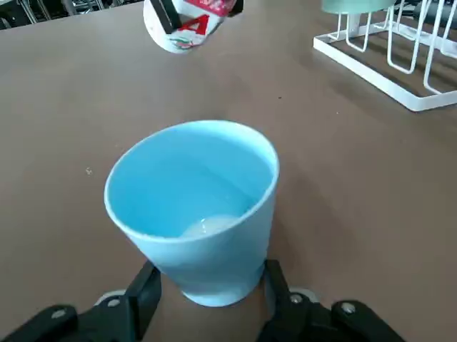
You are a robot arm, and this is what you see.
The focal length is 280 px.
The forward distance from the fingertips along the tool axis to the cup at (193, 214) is 0.7 in.
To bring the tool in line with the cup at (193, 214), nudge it left.
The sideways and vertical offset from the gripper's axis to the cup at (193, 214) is 0.6 in left and 1.0 in up.
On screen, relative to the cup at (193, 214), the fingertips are lower.
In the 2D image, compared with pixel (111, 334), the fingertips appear higher.
